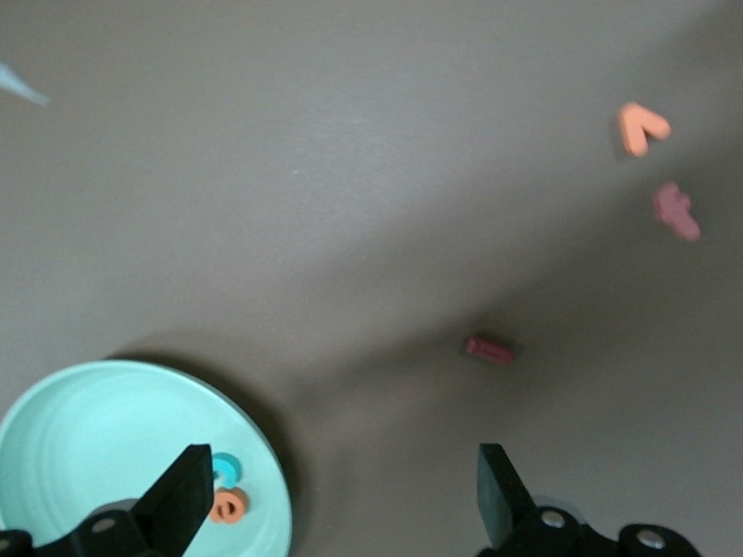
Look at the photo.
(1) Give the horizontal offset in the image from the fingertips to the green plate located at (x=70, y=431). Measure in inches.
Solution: 7.7 in to the left
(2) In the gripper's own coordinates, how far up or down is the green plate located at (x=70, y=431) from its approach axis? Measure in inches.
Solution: 1.9 in down
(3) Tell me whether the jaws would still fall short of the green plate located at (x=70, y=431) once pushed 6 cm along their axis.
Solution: Yes
